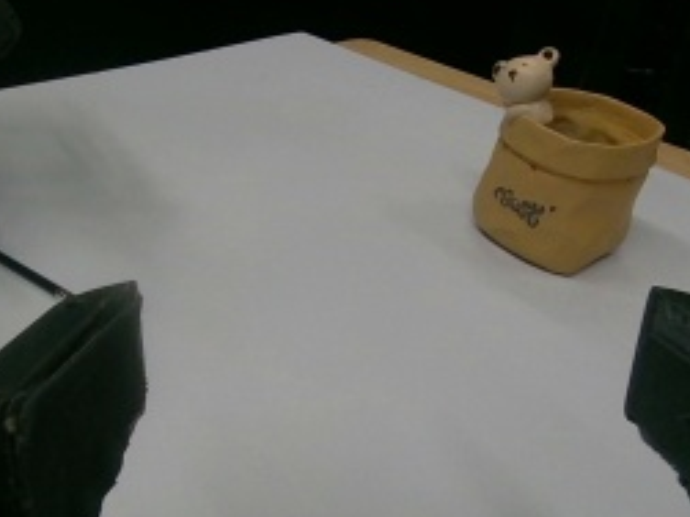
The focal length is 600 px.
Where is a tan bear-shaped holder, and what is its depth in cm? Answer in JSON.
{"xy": [564, 177], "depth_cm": 29.2}
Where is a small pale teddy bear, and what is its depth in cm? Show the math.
Position in the image: (523, 75)
Edges: (525, 57), (529, 118)
Apparent size = √((529 − 525)² + (118 − 57)²) = 61 px
True size ≈ 2.9 cm
Depth = focal length × true size ÷ apparent size = 600 × 2.9 ÷ 61 = 28.5 cm
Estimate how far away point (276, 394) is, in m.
0.256
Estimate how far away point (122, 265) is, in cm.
32.8
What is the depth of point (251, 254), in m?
0.338
